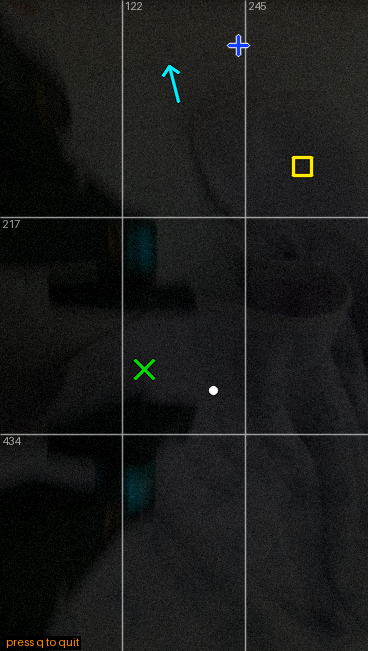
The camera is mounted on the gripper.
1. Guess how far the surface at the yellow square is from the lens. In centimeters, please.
approximately 15 cm
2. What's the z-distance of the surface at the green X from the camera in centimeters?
approximately 12 cm
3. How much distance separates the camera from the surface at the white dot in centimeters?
approximately 14 cm
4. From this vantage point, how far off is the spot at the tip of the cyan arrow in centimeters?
approximately 13 cm
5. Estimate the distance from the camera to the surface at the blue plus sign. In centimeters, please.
approximately 15 cm
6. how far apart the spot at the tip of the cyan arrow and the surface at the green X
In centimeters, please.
approximately 12 cm
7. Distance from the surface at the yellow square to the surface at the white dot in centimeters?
approximately 11 cm
